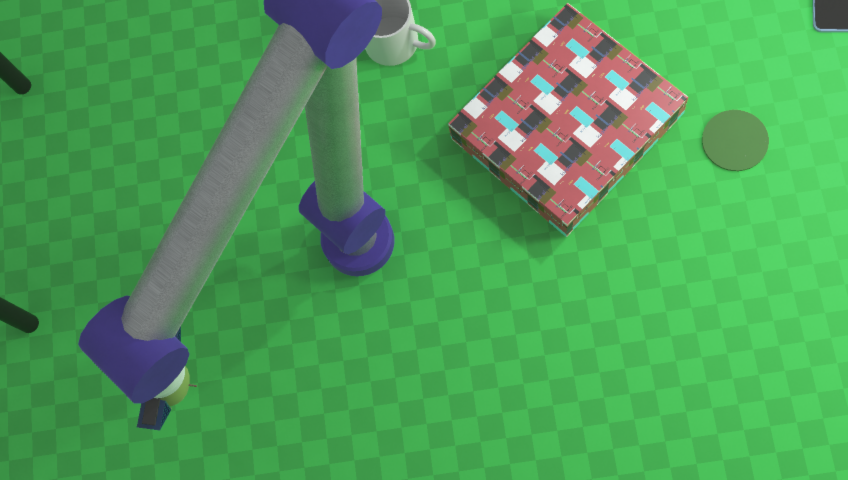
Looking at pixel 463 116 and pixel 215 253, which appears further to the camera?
pixel 463 116

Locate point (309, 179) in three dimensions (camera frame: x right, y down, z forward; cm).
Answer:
(-16.8, -8.9, 169.7)

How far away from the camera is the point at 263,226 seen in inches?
66.26

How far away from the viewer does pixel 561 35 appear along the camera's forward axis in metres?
1.657

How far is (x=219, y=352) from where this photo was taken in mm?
1635

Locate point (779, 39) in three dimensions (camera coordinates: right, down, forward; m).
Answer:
(0.516, -0.291, 1.682)

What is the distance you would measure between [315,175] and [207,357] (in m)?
0.378

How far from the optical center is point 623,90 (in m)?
1.622

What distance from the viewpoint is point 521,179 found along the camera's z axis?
1600 mm

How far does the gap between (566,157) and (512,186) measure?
8.9cm

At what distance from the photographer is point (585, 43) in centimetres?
164.9

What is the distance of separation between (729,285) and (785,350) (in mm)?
113

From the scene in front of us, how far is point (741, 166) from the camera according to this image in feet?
5.345

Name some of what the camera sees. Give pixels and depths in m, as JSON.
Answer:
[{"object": "box", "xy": [567, 118], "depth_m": 1.619}]

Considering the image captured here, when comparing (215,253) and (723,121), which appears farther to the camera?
(723,121)

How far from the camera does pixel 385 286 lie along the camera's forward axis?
1.638 m

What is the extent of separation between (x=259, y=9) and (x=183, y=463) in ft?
2.280
